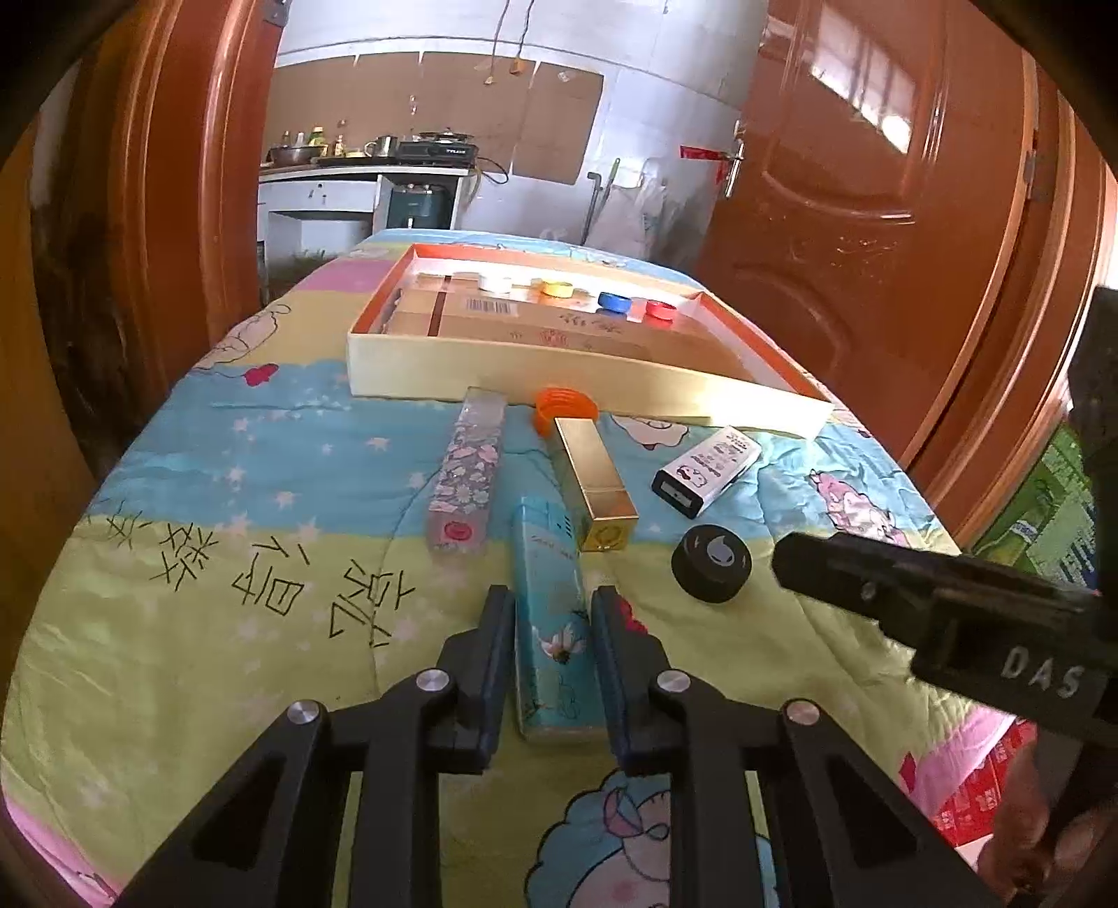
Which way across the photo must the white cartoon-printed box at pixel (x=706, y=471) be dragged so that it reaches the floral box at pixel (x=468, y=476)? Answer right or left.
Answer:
left
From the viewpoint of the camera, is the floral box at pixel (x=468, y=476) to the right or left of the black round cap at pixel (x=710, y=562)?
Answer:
left
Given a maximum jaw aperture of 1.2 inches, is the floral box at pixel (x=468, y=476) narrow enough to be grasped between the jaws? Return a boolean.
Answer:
true
